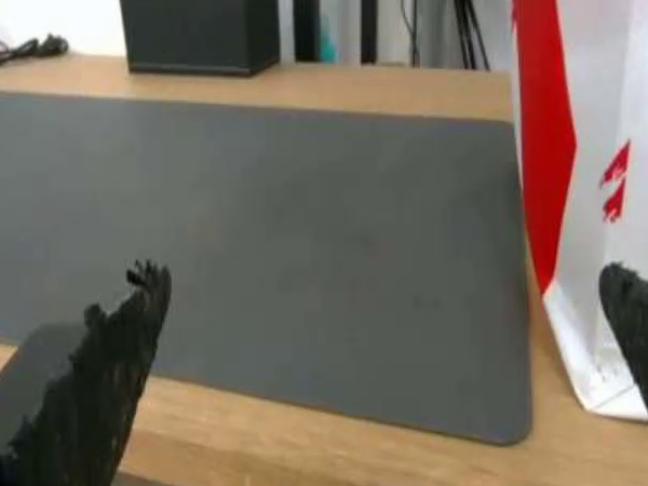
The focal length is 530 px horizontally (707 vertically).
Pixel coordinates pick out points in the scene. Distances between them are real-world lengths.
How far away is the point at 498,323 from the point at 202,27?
61.3cm

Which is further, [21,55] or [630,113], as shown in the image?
[21,55]

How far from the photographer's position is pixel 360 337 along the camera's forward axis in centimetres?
28.7

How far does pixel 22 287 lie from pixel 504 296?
300 mm

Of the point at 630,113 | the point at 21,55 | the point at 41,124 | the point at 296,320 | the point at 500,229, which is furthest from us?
the point at 21,55

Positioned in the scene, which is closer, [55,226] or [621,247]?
[621,247]

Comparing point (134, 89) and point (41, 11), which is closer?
point (134, 89)

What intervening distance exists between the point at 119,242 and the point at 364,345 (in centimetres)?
19.7

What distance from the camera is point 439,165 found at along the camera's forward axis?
1.548ft

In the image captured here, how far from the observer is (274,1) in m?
0.836

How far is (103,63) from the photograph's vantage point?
0.903 meters

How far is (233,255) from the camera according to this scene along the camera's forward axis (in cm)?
36.4

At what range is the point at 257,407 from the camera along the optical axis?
0.246m

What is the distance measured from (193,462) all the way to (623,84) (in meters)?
0.211

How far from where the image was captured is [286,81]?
75.2cm

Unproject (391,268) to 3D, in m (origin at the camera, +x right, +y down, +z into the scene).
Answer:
(0.045, 0.013, 0.345)

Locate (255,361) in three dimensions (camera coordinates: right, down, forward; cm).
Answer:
(-3.5, 4.7, 27.5)

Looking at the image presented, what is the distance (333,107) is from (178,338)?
390 millimetres

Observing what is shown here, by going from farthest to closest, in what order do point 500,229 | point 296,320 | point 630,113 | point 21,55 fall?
point 21,55, point 500,229, point 296,320, point 630,113

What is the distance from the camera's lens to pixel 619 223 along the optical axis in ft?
0.689

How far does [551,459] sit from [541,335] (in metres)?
0.076

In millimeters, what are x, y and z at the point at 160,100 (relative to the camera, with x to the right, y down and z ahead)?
(-203, -132, 676)

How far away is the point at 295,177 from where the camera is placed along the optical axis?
1.530 feet
